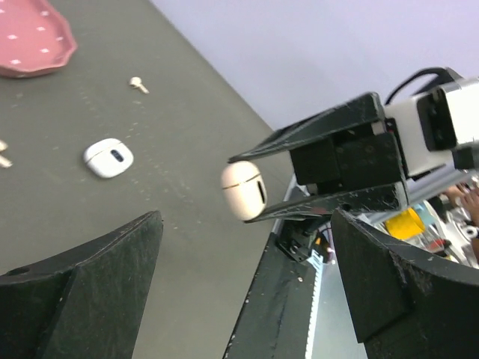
Query: Say which of the charging case at (x=242, y=179) and the pink dish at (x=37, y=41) is closer to the gripper's fingertips.
Result: the charging case
